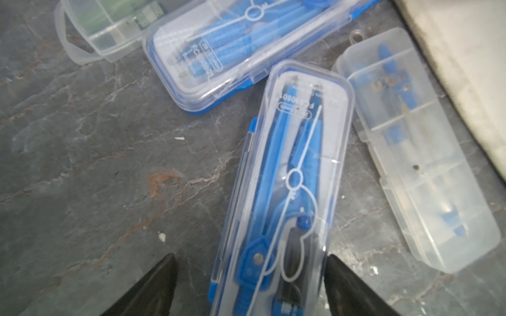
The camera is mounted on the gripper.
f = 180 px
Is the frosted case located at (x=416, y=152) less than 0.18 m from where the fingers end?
yep
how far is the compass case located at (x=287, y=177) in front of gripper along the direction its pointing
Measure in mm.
about 12 mm
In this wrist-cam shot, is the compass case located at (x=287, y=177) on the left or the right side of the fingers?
right
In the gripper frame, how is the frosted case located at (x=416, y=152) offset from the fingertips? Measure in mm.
right by 91 mm; up by 47 mm; forward by 26 mm
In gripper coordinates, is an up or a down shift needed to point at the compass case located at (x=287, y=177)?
up
